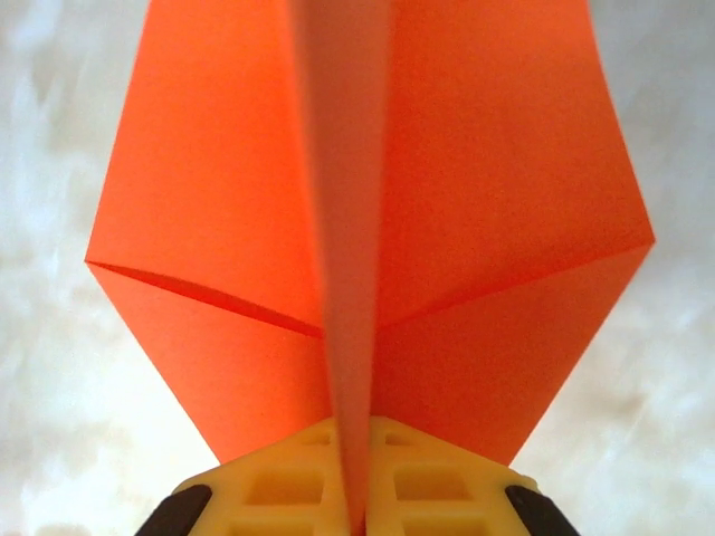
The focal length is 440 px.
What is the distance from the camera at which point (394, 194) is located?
6.7cm

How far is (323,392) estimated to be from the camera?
0.079 meters

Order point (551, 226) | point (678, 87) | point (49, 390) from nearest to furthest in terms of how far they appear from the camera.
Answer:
point (551, 226) → point (678, 87) → point (49, 390)

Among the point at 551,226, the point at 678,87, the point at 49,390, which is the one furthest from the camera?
the point at 49,390

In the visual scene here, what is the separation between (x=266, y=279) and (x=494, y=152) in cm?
4.1

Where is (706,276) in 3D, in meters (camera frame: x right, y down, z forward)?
(0.109, 0.001, 0.136)

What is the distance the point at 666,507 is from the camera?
14.0cm

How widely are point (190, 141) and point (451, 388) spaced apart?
0.061 m

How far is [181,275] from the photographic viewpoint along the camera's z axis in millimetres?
72

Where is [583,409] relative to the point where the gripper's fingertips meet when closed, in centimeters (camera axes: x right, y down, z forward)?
(7.3, 0.9, 4.9)

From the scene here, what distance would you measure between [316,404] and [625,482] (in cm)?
12.1

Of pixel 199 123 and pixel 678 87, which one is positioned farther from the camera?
pixel 678 87

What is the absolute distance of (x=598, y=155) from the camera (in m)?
0.068

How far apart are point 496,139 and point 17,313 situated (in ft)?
0.613

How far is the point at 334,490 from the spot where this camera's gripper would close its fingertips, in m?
0.032

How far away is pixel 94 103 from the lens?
0.160 m

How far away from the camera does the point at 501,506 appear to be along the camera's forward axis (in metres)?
0.058

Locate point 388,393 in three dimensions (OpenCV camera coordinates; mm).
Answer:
(5, 21, 78)

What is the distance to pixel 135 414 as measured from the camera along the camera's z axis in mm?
164

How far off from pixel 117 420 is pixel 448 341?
14.7 centimetres

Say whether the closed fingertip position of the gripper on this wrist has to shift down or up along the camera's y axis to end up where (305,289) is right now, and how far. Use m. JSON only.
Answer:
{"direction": "up", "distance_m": 0.033}

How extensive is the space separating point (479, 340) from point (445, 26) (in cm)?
4.9

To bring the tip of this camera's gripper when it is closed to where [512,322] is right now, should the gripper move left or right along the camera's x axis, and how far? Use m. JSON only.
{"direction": "right", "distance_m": 0.025}

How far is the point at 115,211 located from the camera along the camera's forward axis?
0.238 feet

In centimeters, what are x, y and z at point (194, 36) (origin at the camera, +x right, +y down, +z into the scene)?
(-2.6, -3.8, 7.0)

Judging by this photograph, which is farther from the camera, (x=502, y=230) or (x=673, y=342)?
(x=673, y=342)
